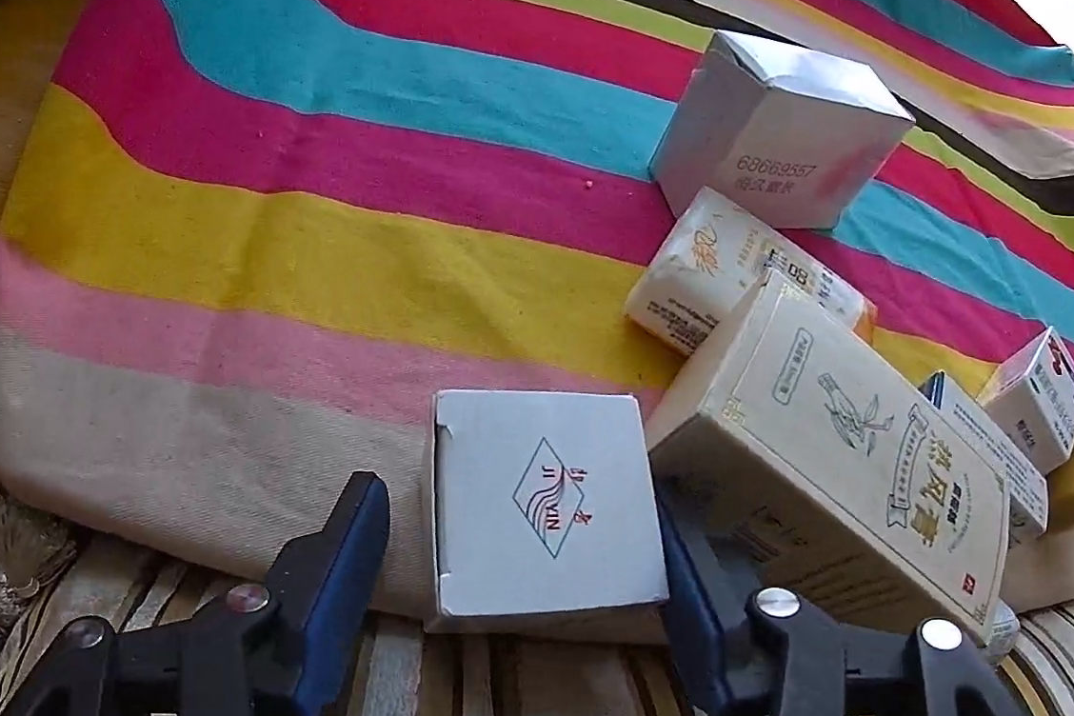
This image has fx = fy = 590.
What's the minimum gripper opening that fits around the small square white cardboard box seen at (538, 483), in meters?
The small square white cardboard box seen at (538, 483): about 0.038 meters.
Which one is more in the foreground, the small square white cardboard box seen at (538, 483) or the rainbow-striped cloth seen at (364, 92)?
Looks like the small square white cardboard box.
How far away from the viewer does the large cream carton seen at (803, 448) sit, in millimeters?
101 millimeters, roughly.
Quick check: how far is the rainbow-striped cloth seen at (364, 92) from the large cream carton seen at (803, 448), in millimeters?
My estimate is 188 millimeters.
